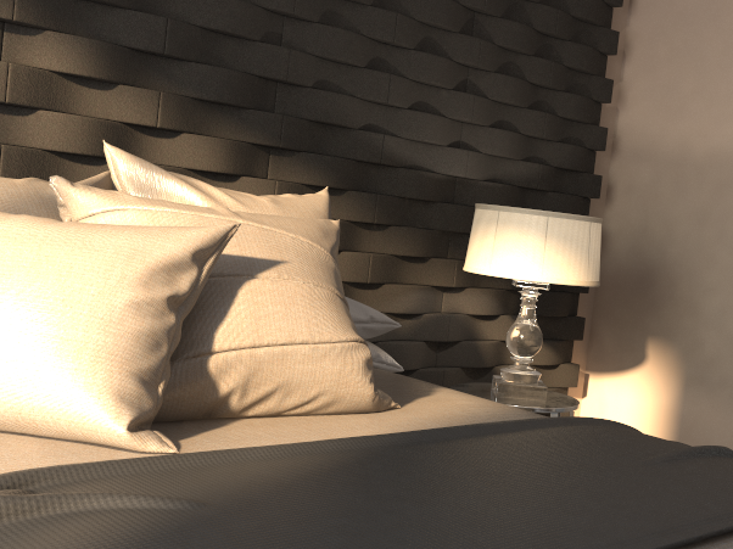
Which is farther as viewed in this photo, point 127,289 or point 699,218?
point 699,218

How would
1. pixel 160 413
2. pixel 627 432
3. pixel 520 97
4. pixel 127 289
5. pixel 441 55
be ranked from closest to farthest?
pixel 127 289 < pixel 160 413 < pixel 627 432 < pixel 441 55 < pixel 520 97

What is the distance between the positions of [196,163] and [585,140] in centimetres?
178

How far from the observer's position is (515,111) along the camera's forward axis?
13.2 ft

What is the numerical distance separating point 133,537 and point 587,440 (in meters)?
1.04

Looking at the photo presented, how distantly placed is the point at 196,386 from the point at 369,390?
371 millimetres

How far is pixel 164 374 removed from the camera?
1909 millimetres

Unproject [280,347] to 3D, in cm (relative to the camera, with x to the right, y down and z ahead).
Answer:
(-16, 14, 211)

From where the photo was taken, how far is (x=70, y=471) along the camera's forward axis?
1.55 metres

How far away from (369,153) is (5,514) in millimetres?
2326

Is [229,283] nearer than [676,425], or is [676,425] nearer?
[229,283]

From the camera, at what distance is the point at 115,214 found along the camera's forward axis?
2.19m

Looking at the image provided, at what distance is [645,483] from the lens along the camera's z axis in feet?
5.90

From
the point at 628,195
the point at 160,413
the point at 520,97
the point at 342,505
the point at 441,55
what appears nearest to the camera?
the point at 342,505

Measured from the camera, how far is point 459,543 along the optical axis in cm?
141

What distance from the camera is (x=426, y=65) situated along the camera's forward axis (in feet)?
12.1

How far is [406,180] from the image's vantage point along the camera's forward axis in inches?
145

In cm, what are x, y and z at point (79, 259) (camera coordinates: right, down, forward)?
(-47, -2, 190)

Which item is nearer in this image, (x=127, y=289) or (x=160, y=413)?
(x=127, y=289)

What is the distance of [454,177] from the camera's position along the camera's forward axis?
12.7 feet

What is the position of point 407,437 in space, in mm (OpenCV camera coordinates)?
(74, 295, 1952)

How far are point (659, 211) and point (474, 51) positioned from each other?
1.10 meters

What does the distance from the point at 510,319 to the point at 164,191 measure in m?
1.90
